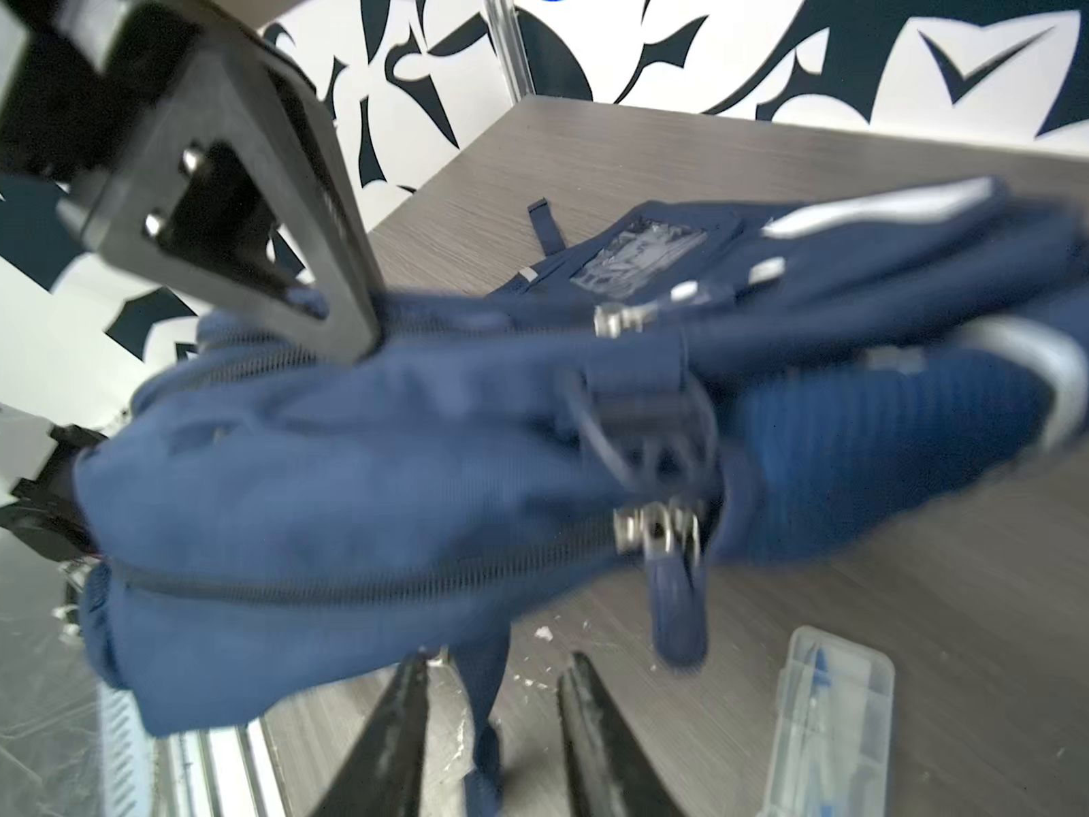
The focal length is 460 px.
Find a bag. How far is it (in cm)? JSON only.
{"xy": [737, 378], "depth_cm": 12.7}
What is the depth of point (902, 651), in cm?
22.9
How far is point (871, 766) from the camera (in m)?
0.21
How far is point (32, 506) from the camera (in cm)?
35.1
